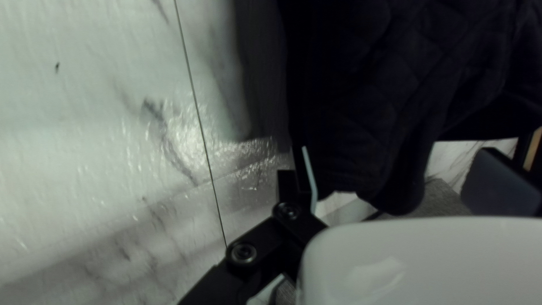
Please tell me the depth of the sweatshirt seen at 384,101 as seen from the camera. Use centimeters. About 16.5cm
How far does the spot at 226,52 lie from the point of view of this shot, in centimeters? About 19.8cm
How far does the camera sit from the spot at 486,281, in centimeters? About 6.4cm
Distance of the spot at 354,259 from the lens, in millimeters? About 70mm
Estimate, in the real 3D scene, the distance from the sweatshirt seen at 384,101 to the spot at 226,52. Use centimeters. About 10.5cm
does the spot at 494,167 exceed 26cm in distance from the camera No
